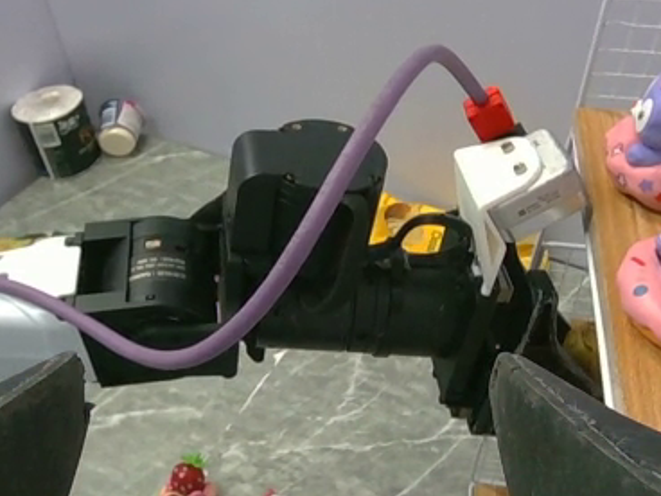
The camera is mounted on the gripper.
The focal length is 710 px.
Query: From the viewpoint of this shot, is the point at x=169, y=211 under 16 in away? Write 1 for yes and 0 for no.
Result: 0
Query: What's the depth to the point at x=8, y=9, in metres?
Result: about 0.975 m
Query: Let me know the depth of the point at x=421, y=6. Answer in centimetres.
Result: about 78.3 cm
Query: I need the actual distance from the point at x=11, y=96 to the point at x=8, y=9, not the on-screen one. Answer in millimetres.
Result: about 119 mm
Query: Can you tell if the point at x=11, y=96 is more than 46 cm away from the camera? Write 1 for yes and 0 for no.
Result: 1
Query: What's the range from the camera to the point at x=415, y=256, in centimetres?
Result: about 37.0 cm
